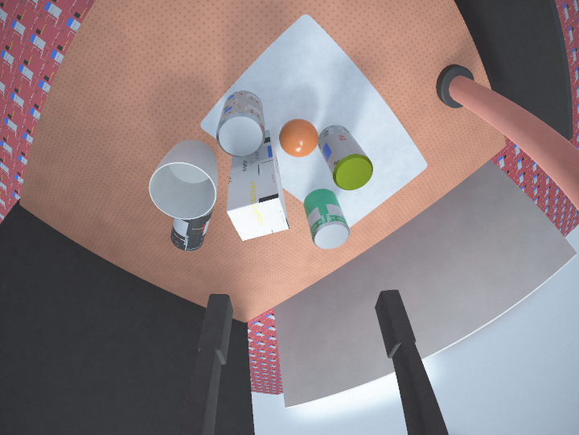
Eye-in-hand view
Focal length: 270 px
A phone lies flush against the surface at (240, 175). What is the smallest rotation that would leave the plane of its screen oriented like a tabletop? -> 90 deg
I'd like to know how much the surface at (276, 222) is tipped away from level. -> 0 deg
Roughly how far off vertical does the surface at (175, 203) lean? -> 4 deg
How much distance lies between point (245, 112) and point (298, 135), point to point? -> 11.4 centimetres
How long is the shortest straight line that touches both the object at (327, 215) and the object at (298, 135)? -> 10.7 centimetres
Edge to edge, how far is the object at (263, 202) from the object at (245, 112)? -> 1.9 centimetres
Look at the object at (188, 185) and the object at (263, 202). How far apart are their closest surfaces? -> 3.5 centimetres
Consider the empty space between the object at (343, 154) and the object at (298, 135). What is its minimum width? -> 1.0 centimetres
